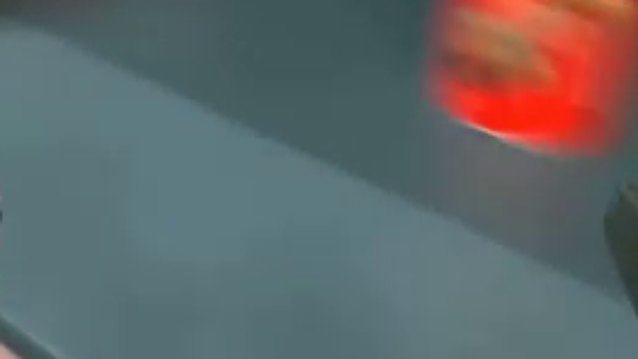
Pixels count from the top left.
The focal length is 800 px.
- Quick one: depth of the grey shelf board @ [280, 297], in centimeters?
- 26.9 cm
- How much distance separates the camera from point [275, 124], in centimeters?
- 33.7 cm
- Let me check the distance from point [624, 15] to the grey shelf board @ [280, 297]. Answer in centimeters.
- 16.8 cm
- Depth of point [510, 243] from the viewer, in centimeters?
- 29.8 cm
- How far from point [510, 243] is point [156, 166], in centimeters?
- 13.9 cm
- Guess how far point [18, 297] is from the lens. Answer in centimeters.
- 25.7 cm
- Please tell me the depth of point [624, 15] as seen from the camera. Answer in centimeters.
- 31.0 cm
